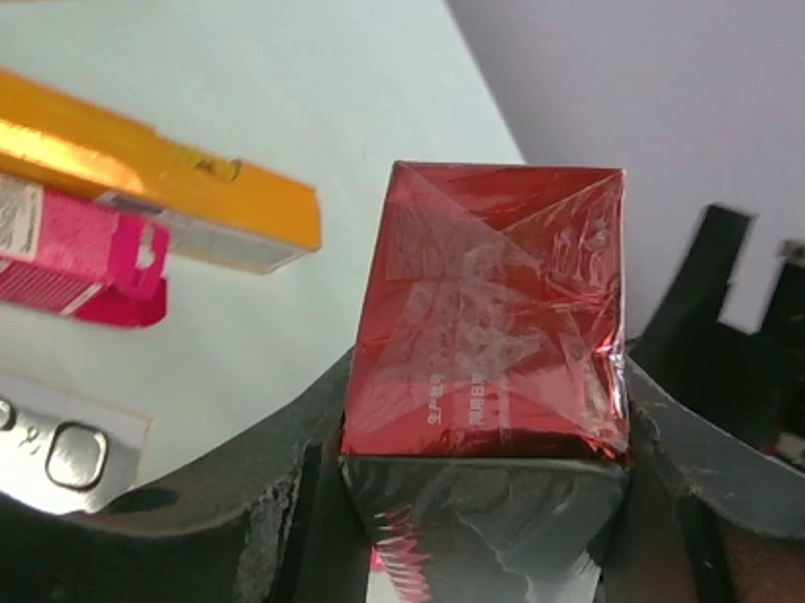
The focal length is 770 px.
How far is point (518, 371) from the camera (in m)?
0.105
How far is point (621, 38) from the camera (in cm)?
80.7
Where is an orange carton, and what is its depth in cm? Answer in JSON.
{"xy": [237, 216], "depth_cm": 38.8}
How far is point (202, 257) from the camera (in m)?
0.415
